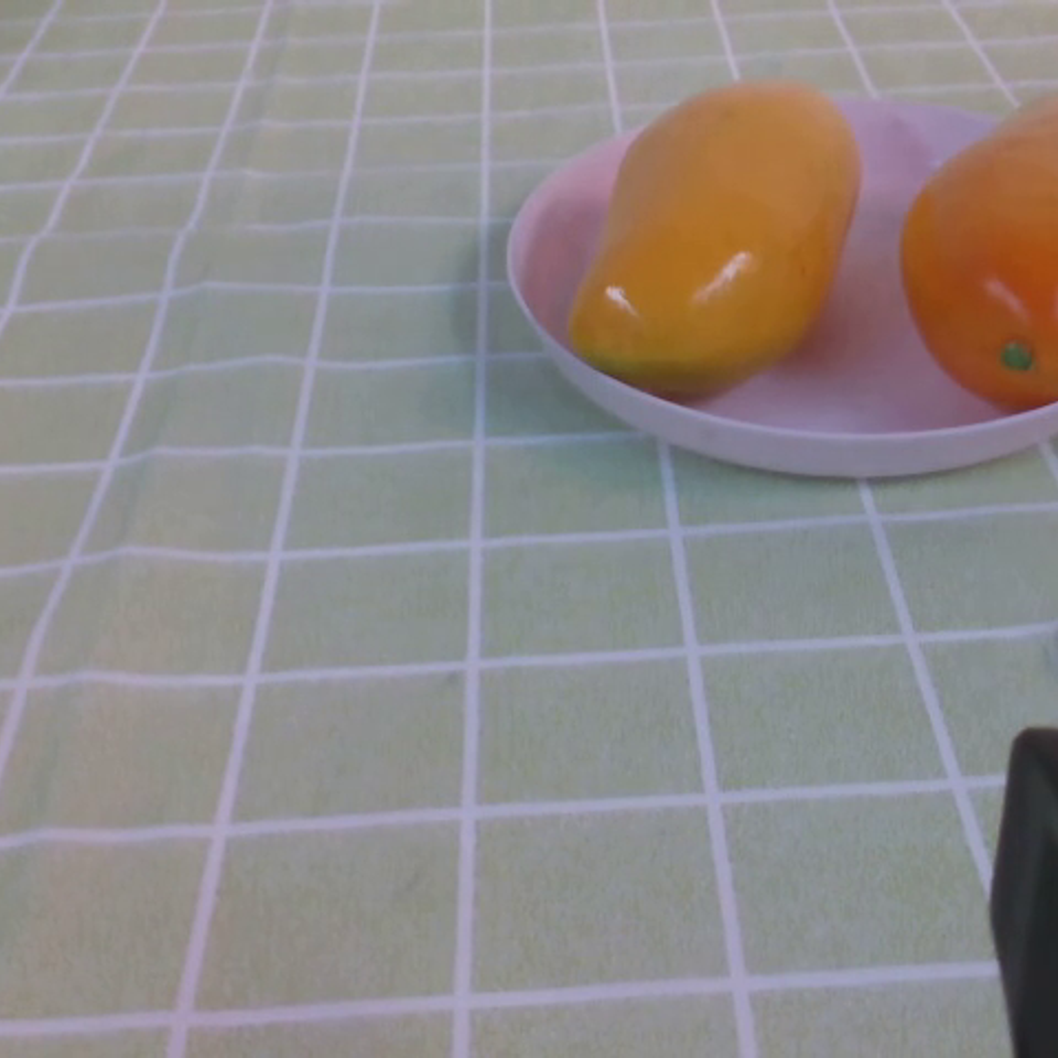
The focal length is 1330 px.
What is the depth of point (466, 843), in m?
0.259
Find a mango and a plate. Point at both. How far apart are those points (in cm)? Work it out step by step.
Mango: at (732, 199), depth ≈ 33.5 cm
Plate: at (860, 402), depth ≈ 35.7 cm
Difference across the image ≈ 6.1 cm
Depth difference = 35.7 − 33.5 = 2.2 cm
Total distance = √(difference across the image² + depth difference²) = √(6.1² + 2.2²) = 6.5 cm
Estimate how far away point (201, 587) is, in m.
0.316
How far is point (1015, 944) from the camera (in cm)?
10.7
